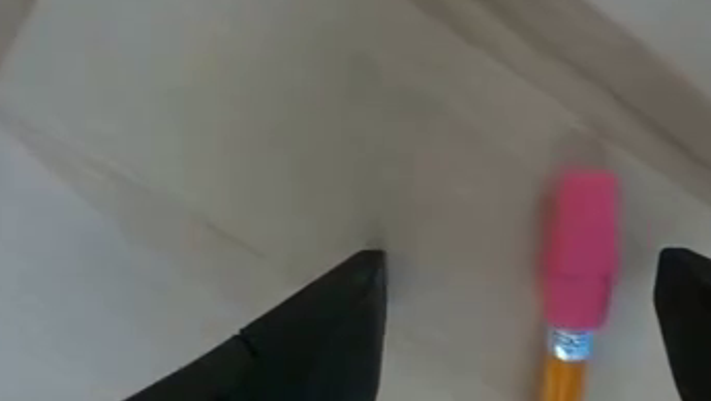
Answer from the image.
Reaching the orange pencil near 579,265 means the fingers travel 0.010 m to the right, 0.003 m up and 0.001 m forward.
